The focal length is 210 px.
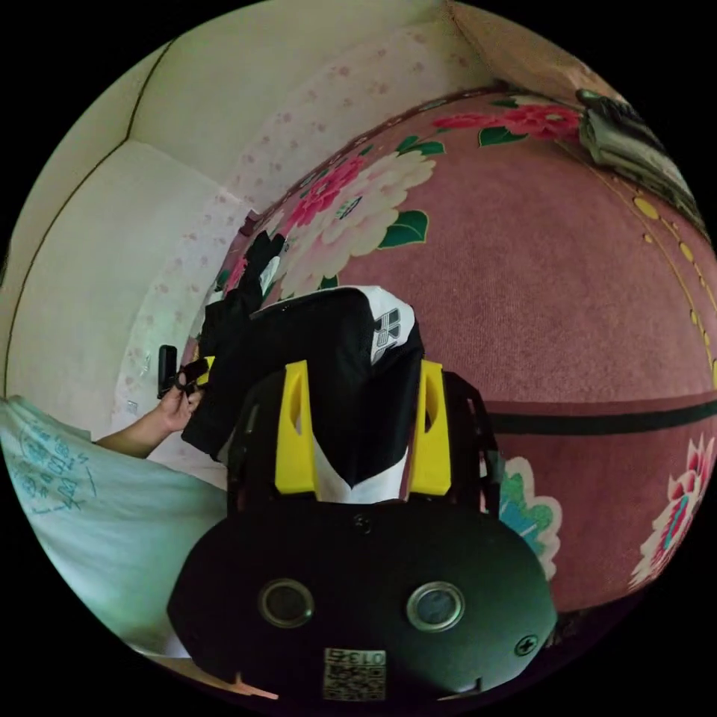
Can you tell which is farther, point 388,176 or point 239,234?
point 239,234

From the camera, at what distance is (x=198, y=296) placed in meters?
1.36

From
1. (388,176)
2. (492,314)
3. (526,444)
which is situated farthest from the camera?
(388,176)

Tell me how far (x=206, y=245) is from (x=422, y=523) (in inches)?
82.37

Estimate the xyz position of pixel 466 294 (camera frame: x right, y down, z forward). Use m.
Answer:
(0.121, -0.076, 0.212)

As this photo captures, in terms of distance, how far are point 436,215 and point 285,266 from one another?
1.600 ft

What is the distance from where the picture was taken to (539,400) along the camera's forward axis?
0.14 metres

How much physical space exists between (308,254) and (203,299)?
1440 mm

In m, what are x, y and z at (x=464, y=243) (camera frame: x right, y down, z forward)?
(0.140, -0.157, 0.231)

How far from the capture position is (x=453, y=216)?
0.26 metres

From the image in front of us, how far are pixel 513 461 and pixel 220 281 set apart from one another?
195.6 centimetres

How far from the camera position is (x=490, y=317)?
0.616 ft

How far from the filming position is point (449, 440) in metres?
0.07

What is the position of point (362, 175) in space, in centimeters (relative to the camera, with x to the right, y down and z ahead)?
(1.2, -62.0, 53.9)

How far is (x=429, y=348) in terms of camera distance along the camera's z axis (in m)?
0.22

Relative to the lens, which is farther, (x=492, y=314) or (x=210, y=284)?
(x=210, y=284)

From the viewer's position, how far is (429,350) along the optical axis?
0.726 ft

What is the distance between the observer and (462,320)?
0.678ft

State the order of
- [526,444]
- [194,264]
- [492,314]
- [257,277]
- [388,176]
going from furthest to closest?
[194,264] → [257,277] → [388,176] → [492,314] → [526,444]

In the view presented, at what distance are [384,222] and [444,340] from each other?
28.8 centimetres

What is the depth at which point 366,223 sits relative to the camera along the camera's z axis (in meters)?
0.40

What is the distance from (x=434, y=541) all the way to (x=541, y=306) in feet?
0.72

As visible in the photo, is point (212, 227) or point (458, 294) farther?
point (212, 227)
